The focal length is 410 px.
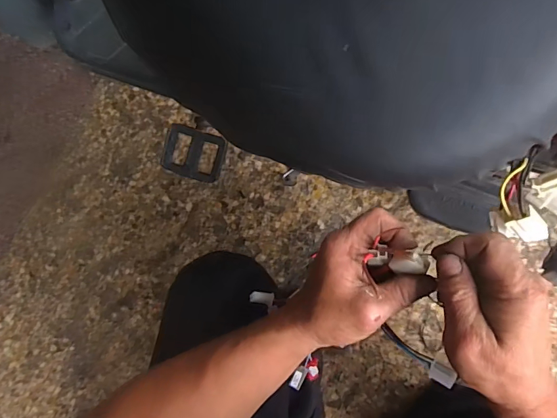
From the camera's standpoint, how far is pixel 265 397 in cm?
35.2

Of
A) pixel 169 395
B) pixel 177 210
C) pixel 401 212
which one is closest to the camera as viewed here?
pixel 169 395

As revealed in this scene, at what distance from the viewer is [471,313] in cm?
26.2

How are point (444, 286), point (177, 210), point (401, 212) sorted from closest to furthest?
point (444, 286)
point (401, 212)
point (177, 210)

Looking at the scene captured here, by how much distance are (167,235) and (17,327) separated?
364 mm

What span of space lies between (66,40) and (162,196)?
0.326 m

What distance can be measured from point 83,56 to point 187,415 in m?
0.602

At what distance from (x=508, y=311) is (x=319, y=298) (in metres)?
0.125

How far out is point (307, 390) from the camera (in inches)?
23.50

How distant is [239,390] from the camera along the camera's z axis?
0.329 metres

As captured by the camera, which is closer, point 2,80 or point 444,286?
point 444,286

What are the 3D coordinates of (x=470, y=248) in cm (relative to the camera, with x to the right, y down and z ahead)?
(13.0, 2.6, 27.3)

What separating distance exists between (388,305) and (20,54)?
38.71 inches

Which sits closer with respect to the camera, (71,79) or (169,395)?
(169,395)

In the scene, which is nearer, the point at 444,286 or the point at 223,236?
the point at 444,286

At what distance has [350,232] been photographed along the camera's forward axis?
30.7 centimetres

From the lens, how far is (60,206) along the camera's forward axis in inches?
34.62

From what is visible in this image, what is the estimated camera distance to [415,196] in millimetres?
629

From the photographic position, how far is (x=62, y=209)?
0.880 meters

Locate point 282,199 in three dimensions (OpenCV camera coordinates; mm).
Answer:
(8, -19, 818)

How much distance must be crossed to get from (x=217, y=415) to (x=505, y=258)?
0.810ft

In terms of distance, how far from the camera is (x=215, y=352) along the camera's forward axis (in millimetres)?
342

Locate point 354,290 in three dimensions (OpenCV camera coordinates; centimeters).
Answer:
(5.6, 6.0, 30.1)
